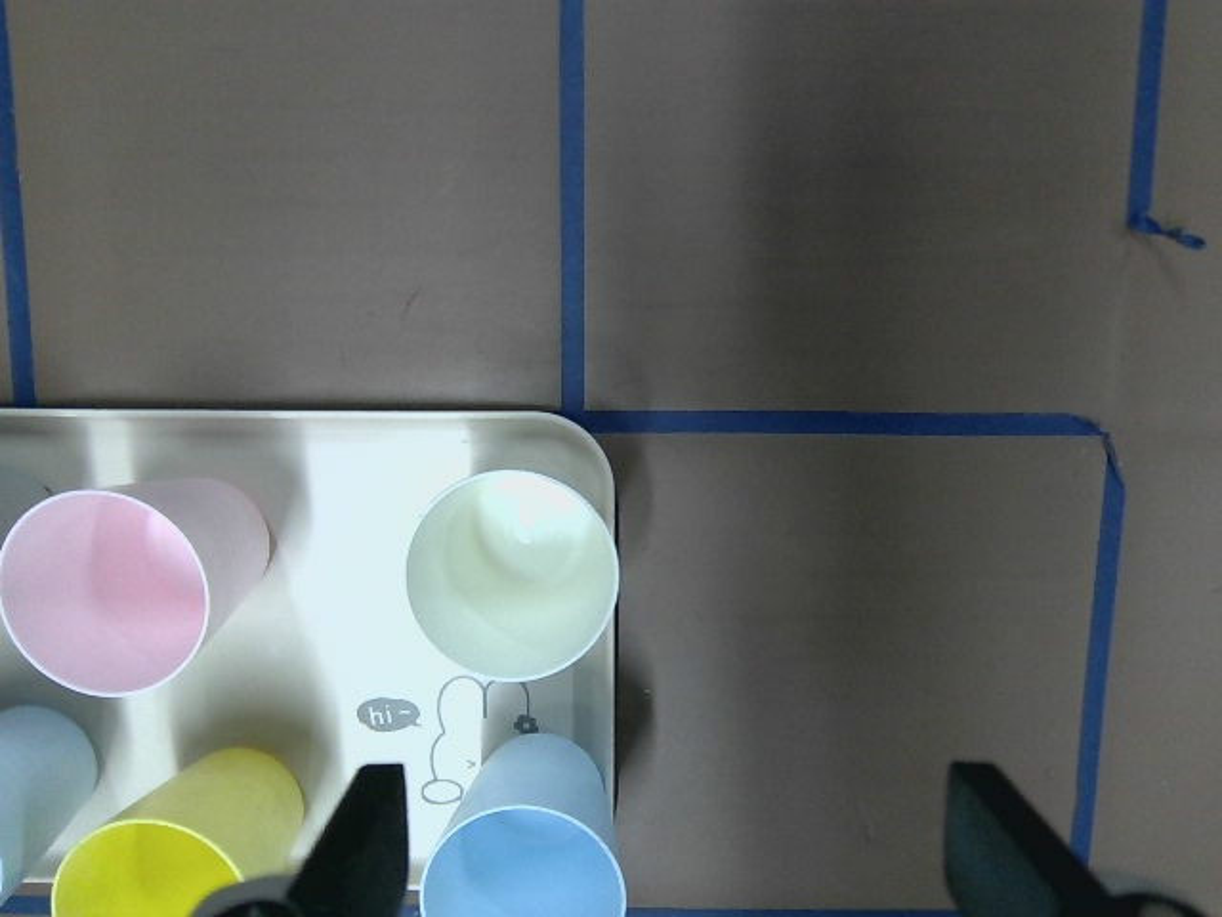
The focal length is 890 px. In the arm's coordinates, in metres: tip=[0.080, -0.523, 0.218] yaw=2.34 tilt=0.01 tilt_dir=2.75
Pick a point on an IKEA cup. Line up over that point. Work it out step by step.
IKEA cup: at (527, 841)
Spot straight below the gripper: (643, 533)
Error right in the picture ≈ -0.056 m
Error up in the picture ≈ -0.142 m
Picture right, in the arm's axes = (cos(yaw), sin(yaw)) = (cos(2.34), sin(2.34)) = (-0.696, 0.718)
Picture up, in the arm's axes = (-sin(yaw), cos(yaw)) = (-0.718, -0.696)
Move = error right · picture right + error up · picture up = -0.056 · (-0.696, 0.718) + (-0.142) · (-0.718, -0.696) = (0.141, 0.059) m
Target = tip + move = (0.080, -0.523) + (0.141, 0.059) = (0.221, -0.464) m
Distance to move = √(0.141² + 0.059²) = 0.153 m
Lined up before the move (within 0.02 m)? 0.153 ≥ 0.02, so no
